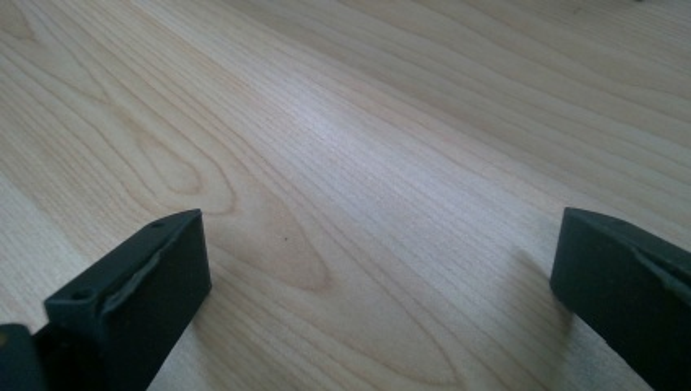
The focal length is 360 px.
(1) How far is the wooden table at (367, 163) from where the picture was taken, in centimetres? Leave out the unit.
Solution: 14.3
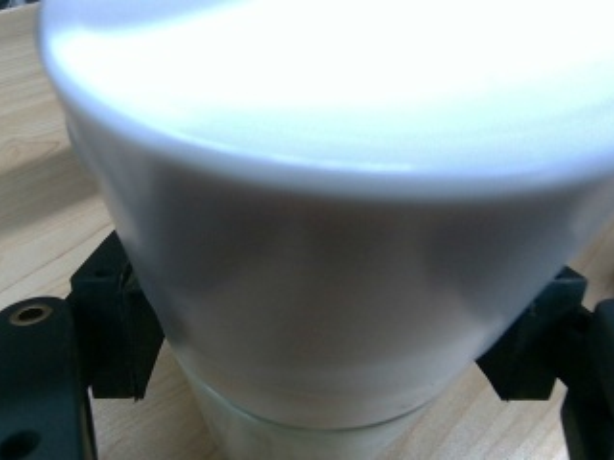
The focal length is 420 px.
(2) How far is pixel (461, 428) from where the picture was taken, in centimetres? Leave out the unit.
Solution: 14.5
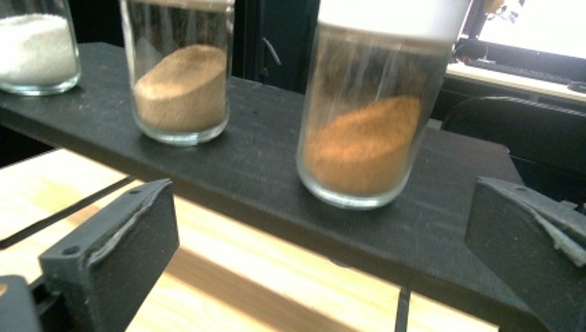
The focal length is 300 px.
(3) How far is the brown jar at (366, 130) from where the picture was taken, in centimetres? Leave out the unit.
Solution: 14.7
